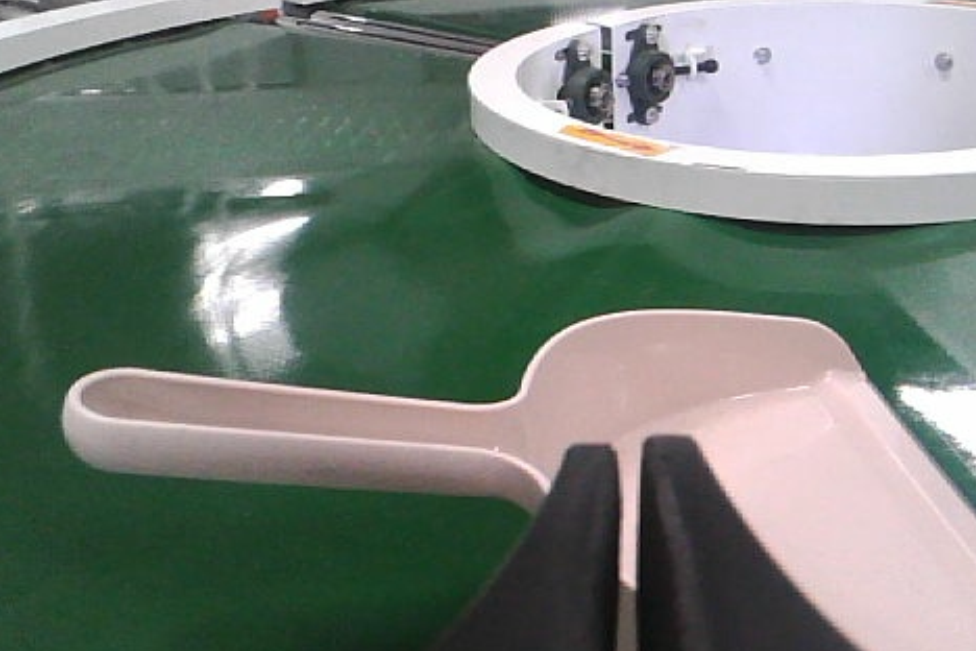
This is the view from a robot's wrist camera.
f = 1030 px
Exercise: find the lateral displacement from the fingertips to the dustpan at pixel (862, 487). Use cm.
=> 9.4 right
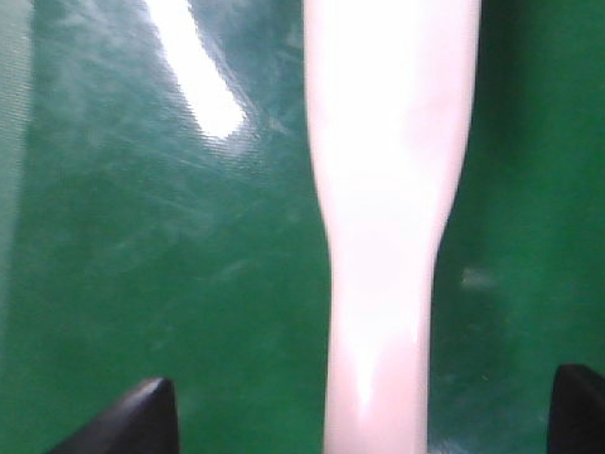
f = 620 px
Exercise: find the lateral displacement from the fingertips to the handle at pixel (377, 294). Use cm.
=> 0.4 right
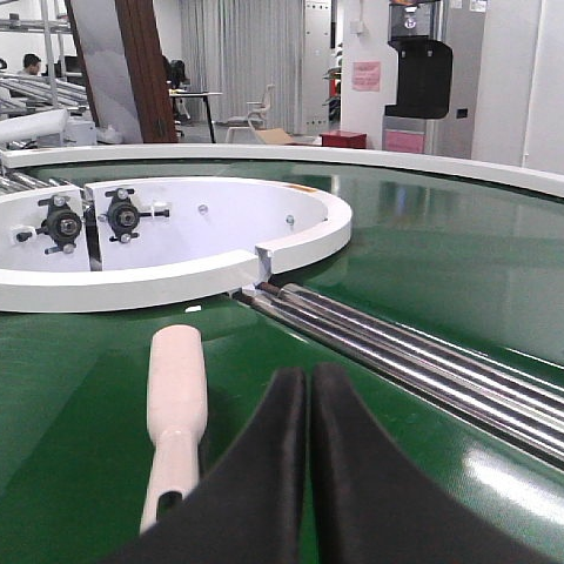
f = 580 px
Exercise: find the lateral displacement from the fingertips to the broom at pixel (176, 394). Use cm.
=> 8.0 left
